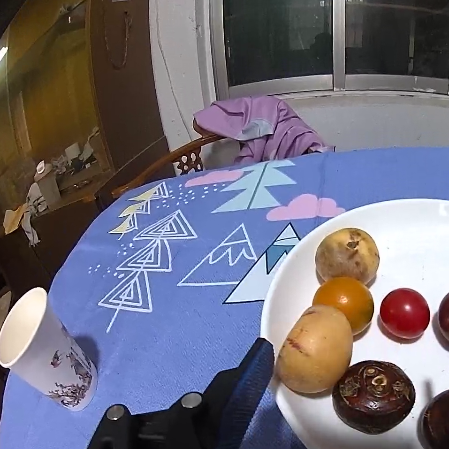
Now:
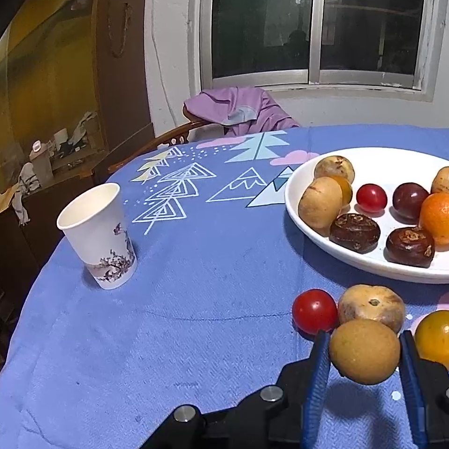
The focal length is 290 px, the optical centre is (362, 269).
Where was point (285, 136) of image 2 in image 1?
[292, 169]
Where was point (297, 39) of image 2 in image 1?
[321, 42]
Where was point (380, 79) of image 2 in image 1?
[412, 85]
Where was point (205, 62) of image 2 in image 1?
[219, 69]
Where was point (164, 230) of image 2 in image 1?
[125, 330]
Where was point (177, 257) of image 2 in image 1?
[136, 384]
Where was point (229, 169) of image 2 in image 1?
[215, 225]
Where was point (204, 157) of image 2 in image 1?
[190, 201]
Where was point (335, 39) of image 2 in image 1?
[362, 41]
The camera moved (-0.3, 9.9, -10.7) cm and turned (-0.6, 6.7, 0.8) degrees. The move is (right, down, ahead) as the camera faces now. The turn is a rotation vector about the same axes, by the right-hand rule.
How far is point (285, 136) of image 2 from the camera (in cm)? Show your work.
Match in image 1: (292, 169)
Lens distortion: too large to triangulate
Estimated depth ~ 47.1 cm
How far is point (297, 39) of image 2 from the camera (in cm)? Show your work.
Match in image 1: (321, 42)
Lens distortion: too large to triangulate
Estimated depth ~ 102.2 cm
